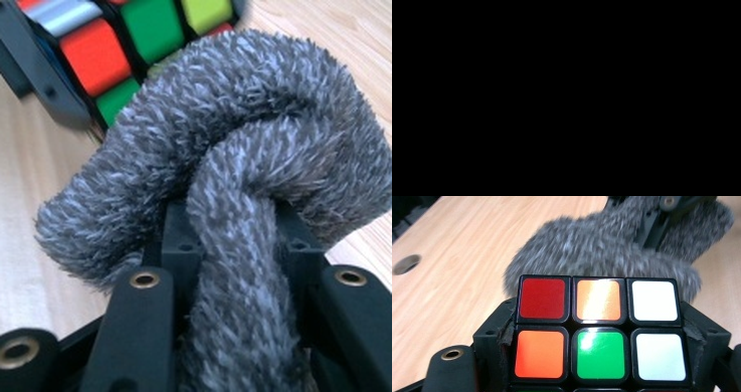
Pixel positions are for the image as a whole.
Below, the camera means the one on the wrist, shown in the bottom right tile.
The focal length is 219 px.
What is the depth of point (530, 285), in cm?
8.1
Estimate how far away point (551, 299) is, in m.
0.079
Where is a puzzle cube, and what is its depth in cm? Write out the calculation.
Pixel: (600, 357)
Opposite edges: (510, 356), (686, 356)
Size in the image = 686 - 510 = 176 px
True size: about 5.8 cm
Distance from the camera = focal length * true size / size in the image = 219 * 5.8 / 176 = 7.2 cm
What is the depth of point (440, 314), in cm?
27.8
